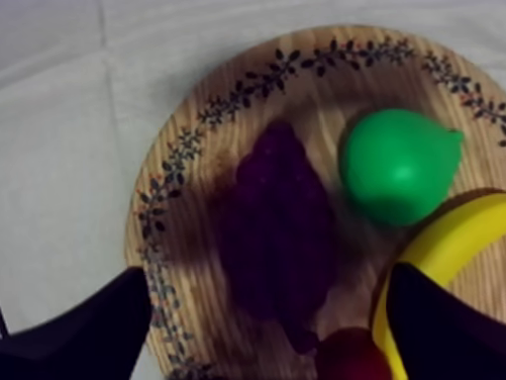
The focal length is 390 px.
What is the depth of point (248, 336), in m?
0.241
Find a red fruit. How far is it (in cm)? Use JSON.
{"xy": [351, 354], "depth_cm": 21.3}
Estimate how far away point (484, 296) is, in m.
0.242
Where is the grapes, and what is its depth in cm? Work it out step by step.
Position in the image: (277, 222)
Endpoints: (219, 255), (335, 226)
Apparent size = sqrt((335 - 219)**2 + (255 - 226)**2) = 120 px
Physical size ~ 6.3 cm
Depth = focal length * physical size / apparent size = 390 * 6.3 / 120 = 20.5 cm
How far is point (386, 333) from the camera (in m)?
0.220
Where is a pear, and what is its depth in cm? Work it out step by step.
Position in the image: (399, 167)
Endpoints: (377, 221), (417, 112)
Apparent size = sqrt((417 - 377)**2 + (221 - 112)**2) = 116 px
Physical size ~ 6.3 cm
Depth = focal length * physical size / apparent size = 390 * 6.3 / 116 = 21.2 cm
